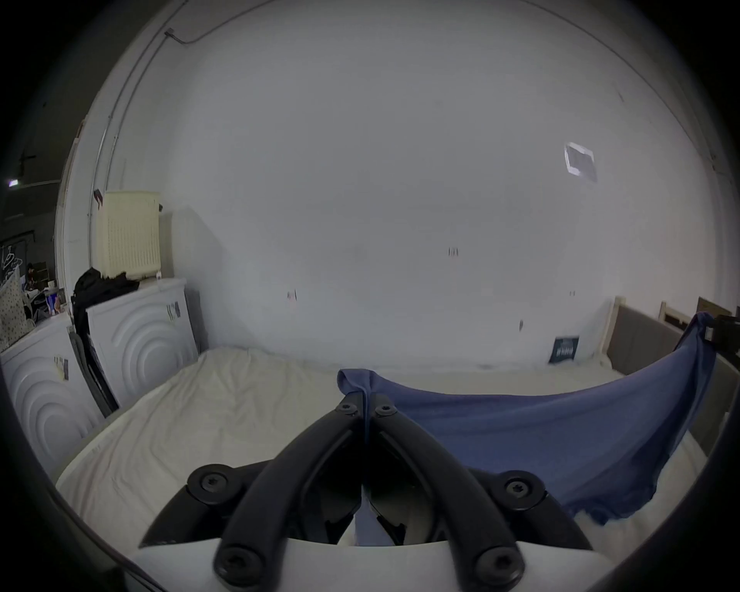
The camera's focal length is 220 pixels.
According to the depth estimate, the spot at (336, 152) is 73.9 centimetres from the camera.
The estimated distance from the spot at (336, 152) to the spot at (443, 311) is 75.7 centimetres.
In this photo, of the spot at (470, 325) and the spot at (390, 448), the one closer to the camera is the spot at (390, 448).
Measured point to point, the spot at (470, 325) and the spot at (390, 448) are 85.7 centimetres apart.
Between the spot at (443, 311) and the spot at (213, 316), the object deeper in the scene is the spot at (213, 316).
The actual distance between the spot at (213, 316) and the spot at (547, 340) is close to 170.6 centimetres.
